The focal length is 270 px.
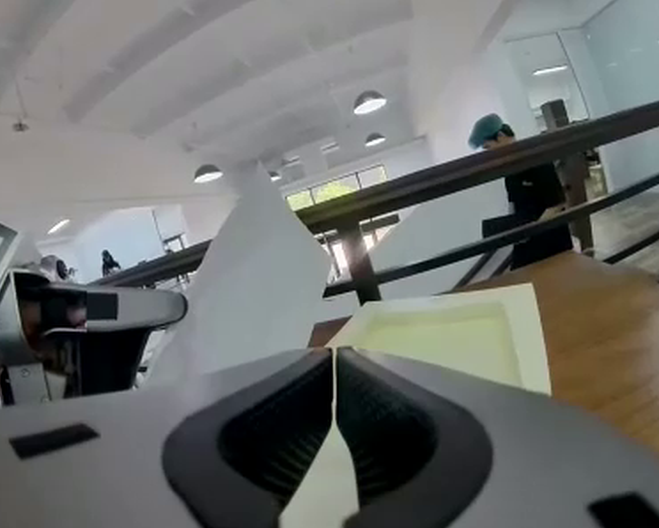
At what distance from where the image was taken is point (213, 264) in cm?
21.9

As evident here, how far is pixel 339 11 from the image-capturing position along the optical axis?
8.706 ft

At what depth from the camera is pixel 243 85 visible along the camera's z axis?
3.694 meters

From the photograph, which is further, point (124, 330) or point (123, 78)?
point (123, 78)

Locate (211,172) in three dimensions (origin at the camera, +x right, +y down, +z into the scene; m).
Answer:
(-2.302, -1.713, 4.747)

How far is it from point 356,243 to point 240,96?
4.570 m

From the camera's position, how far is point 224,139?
16.418ft

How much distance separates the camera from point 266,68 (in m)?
3.454

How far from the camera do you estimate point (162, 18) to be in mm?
2004

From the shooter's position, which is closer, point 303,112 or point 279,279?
point 279,279

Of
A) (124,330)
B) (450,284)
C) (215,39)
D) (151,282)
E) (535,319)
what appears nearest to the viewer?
(124,330)

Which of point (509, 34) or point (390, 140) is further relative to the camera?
point (390, 140)

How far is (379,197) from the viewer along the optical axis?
0.624m

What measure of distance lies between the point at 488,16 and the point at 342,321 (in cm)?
284.4

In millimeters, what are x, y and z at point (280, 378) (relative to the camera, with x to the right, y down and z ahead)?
(-16, 38, 88)

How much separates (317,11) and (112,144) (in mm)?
4207

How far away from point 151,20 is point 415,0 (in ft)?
11.391

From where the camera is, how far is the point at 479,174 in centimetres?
57.4

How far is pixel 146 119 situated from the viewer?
3696 mm

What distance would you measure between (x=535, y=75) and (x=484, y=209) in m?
2.454

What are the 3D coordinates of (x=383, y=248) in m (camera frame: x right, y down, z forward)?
(0.437, -0.117, 2.145)

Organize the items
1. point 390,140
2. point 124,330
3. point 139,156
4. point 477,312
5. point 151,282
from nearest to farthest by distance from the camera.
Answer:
point 124,330
point 477,312
point 151,282
point 139,156
point 390,140

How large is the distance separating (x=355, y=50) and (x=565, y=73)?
318.5 centimetres
